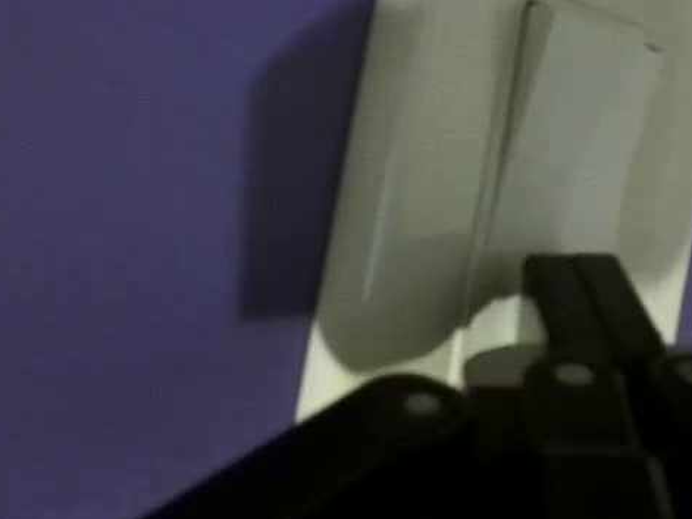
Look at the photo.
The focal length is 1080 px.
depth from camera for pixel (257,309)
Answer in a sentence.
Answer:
Pixel (257,309) appears at a camera distance of 147mm.
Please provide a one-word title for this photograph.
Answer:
Switch
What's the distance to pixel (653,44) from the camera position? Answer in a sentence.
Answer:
Pixel (653,44) is at a depth of 185mm.
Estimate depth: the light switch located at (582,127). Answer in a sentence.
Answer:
From the lens, the light switch located at (582,127) is about 172mm away.
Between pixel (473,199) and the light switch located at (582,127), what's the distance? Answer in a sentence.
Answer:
Going straight from pixel (473,199) to the light switch located at (582,127) covers 25mm.
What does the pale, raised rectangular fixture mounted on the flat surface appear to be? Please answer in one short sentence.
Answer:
It appears to be a wall switch with a wide rocker.
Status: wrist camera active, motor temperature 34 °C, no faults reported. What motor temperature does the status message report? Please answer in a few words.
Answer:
34 °C
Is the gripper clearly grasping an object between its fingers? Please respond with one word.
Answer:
No
